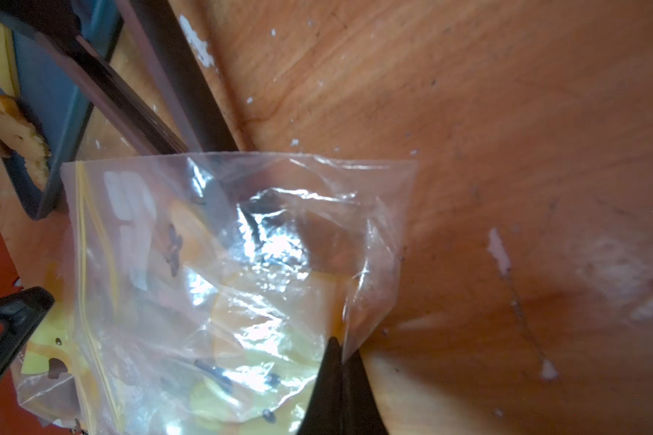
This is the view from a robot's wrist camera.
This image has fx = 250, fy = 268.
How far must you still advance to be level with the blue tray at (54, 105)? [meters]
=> 0.145
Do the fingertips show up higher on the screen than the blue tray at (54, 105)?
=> no
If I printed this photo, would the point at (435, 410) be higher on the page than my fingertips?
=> no
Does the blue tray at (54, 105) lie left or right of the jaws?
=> left
